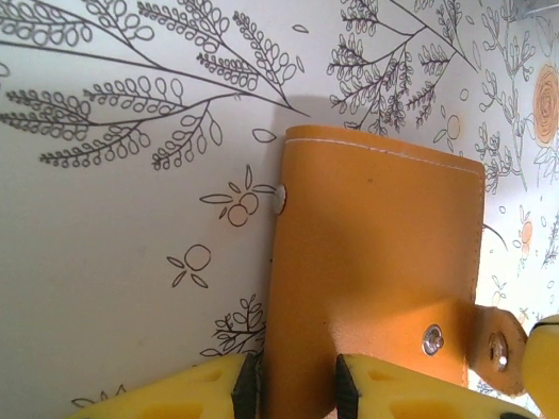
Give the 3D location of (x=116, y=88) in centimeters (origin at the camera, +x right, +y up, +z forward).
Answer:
(-2.8, 2.1, 7.3)

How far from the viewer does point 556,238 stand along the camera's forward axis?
239mm

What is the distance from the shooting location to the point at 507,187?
18.5cm

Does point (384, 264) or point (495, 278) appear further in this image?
point (495, 278)

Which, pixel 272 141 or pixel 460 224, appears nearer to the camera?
pixel 272 141

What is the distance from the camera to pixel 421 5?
0.129 m

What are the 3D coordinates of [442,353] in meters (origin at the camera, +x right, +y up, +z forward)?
(0.046, -0.041, 0.115)

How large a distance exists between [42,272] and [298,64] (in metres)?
0.069

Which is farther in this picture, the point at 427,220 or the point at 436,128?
the point at 436,128

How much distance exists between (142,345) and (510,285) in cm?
18.4

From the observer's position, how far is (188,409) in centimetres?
6.9

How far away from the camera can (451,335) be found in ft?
0.386

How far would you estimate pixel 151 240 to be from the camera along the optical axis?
3.11 inches

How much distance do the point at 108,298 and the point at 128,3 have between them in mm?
52

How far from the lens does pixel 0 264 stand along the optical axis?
64 millimetres

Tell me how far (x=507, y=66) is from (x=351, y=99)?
10.3 centimetres

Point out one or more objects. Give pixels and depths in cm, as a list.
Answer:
- leather (376, 231): 9.6 cm

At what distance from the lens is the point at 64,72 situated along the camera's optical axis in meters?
0.067
